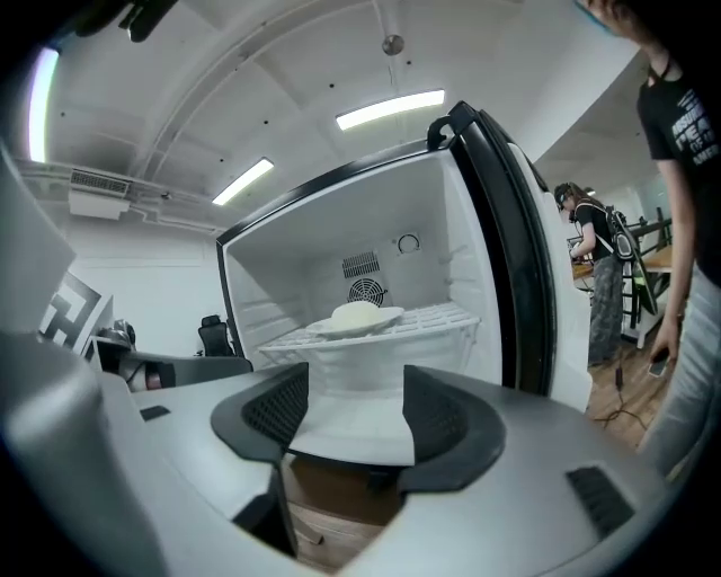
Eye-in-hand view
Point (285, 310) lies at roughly 378 millimeters from the camera.
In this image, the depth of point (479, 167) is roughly 120 millimeters.
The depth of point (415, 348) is 380 millimeters.
